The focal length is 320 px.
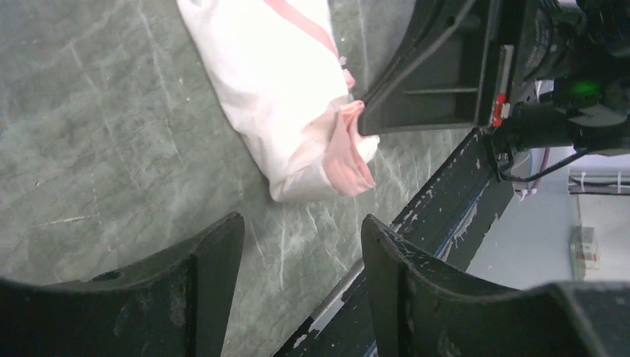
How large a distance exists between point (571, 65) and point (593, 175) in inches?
22.67

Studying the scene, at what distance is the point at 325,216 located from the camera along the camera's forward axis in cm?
22.0

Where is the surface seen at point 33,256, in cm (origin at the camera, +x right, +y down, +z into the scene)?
(-10.7, 2.9, 12.1)

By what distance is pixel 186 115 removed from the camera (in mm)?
158

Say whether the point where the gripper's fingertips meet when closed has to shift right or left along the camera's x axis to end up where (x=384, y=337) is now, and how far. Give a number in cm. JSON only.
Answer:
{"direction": "right", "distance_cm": 2.8}

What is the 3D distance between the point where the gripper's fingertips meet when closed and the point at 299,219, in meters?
0.056

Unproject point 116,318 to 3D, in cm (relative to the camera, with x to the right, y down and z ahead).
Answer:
(-3.4, 2.3, 5.4)

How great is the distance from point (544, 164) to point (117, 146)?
1.964 feet

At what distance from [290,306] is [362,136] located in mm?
115

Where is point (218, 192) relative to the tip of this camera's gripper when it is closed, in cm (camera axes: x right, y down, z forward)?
(-4.5, -1.1, 2.0)

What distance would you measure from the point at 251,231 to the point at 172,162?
57mm

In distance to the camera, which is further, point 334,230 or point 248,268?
point 334,230

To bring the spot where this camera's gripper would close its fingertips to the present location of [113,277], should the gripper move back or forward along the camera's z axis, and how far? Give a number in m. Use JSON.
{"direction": "back", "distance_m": 0.076}

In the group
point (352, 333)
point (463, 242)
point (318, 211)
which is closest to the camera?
point (318, 211)

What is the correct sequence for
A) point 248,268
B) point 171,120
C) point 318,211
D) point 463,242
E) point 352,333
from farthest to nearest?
point 463,242 > point 352,333 > point 318,211 > point 248,268 > point 171,120

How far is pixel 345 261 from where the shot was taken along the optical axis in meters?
0.233

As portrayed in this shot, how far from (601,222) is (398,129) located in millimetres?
816

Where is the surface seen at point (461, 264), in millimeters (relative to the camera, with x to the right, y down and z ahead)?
(157, 89, 340)

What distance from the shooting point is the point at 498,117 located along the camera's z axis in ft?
0.666

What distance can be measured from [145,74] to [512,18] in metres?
0.207

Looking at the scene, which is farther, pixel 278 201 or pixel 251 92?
pixel 278 201

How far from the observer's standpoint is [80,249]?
13.0cm

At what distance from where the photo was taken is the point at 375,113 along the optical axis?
0.192m

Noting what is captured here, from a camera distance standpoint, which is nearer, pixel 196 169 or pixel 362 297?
pixel 196 169

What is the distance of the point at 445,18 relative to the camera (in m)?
0.187

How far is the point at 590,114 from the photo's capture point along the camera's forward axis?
0.266m

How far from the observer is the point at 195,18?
0.511 ft
